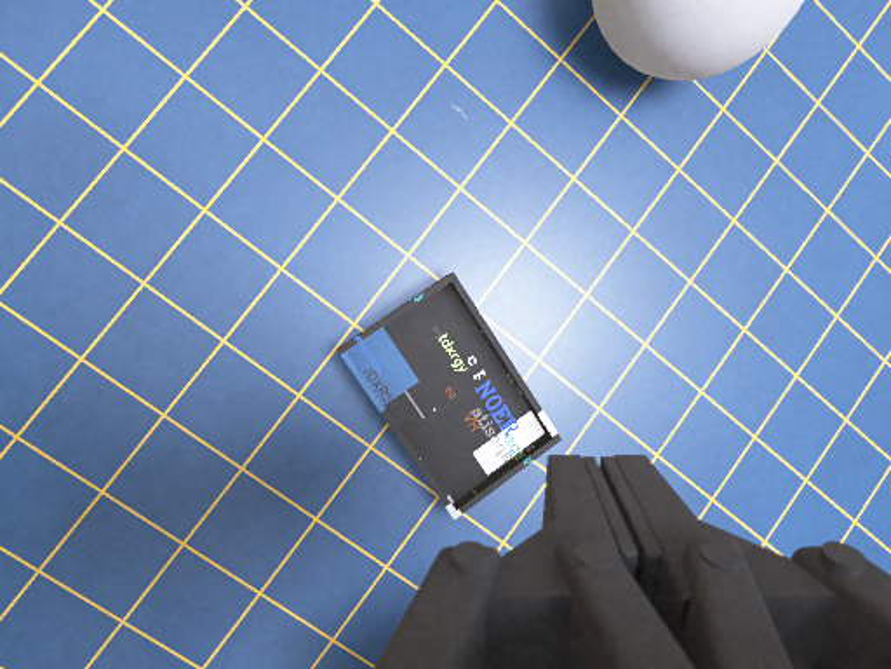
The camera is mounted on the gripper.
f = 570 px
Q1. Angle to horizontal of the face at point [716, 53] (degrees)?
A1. 75

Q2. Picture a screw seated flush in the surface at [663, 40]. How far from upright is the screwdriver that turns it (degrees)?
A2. 78

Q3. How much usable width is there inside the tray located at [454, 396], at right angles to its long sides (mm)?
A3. 46

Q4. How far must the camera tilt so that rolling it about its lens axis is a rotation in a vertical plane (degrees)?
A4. 79

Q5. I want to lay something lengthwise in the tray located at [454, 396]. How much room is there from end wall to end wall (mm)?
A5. 72

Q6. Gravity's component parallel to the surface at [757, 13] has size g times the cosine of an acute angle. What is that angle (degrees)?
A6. 40

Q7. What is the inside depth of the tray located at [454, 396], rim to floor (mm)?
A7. 8

